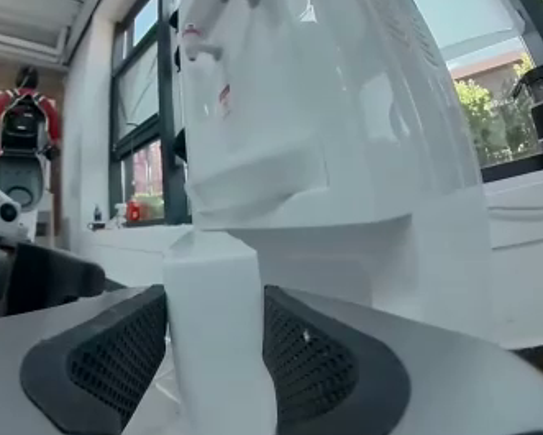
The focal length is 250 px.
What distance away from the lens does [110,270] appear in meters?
1.277

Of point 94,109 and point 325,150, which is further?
point 94,109

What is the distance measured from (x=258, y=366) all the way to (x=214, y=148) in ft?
0.936

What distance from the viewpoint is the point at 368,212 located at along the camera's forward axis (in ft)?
0.435

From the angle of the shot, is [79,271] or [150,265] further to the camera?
[150,265]

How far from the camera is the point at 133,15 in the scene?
5.651ft

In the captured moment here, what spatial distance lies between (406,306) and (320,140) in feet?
0.404

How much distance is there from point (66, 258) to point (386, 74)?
27.9cm

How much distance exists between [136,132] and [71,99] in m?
1.426

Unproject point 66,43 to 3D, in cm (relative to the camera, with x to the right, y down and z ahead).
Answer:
(-244.0, -208.1, 188.6)

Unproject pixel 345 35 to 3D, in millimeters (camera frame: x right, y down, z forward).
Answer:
(54, -114, 137)

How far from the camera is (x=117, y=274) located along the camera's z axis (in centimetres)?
122.6

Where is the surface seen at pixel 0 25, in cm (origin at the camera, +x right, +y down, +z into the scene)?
(-310.0, -216.9, 125.4)

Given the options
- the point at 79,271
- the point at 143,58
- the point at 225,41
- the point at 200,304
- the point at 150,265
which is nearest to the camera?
the point at 200,304

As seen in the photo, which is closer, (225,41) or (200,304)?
(200,304)

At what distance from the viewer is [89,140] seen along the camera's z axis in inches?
66.61

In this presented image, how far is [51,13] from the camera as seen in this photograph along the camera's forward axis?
1504 millimetres

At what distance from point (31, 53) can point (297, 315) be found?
3.584 m

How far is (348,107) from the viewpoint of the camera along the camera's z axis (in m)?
0.132

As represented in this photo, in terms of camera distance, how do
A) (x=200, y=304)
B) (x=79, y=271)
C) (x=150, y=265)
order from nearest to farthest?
(x=200, y=304) → (x=79, y=271) → (x=150, y=265)

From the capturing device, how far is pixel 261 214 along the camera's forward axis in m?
0.202

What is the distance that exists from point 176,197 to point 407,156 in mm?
1331

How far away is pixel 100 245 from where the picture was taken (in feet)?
4.506
